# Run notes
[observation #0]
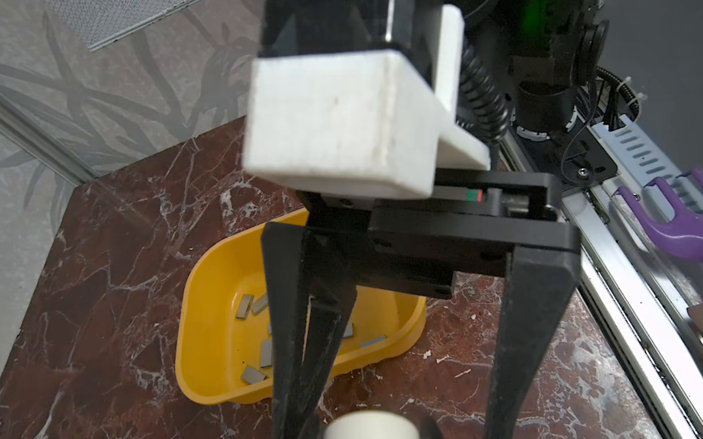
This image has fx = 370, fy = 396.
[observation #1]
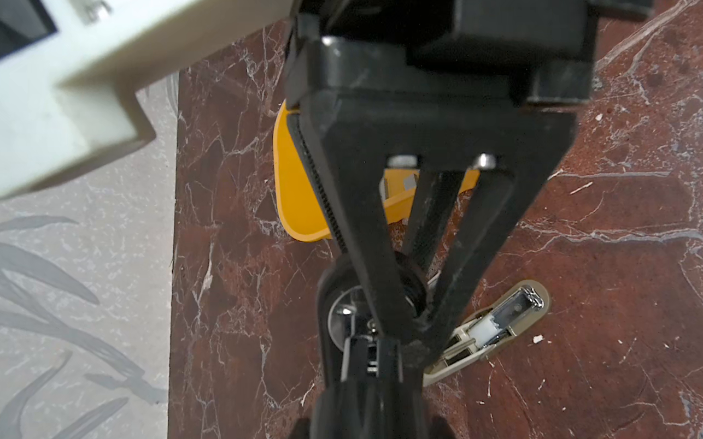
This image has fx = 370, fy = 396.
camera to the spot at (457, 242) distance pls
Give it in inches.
4.3 in
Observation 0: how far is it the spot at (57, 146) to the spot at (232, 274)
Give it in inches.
20.7 in
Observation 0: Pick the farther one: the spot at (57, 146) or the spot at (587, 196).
the spot at (57, 146)
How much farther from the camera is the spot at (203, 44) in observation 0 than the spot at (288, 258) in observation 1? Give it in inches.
7.5 in
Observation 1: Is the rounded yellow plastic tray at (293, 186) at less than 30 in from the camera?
yes
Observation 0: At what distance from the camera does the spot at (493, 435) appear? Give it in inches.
4.2 in
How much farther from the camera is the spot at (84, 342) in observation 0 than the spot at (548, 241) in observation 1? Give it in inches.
9.4 in
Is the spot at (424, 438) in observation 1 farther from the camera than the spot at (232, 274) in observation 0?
no
